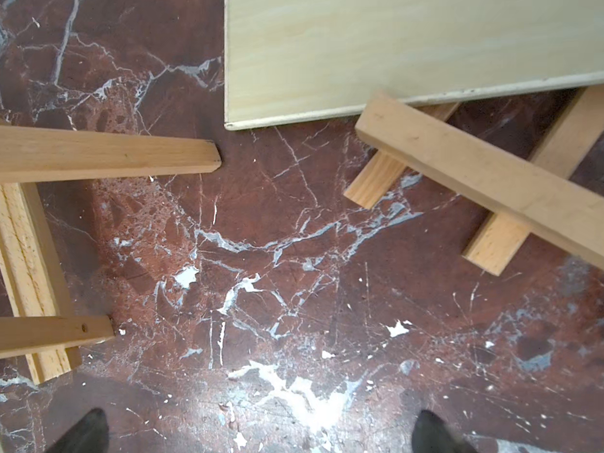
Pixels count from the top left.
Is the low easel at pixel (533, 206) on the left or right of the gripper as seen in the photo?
Right.
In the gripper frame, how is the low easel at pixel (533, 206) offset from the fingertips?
12.5 centimetres right, 3.3 centimetres up, 7.8 centimetres forward.
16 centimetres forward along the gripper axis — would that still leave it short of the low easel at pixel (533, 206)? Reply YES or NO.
NO.
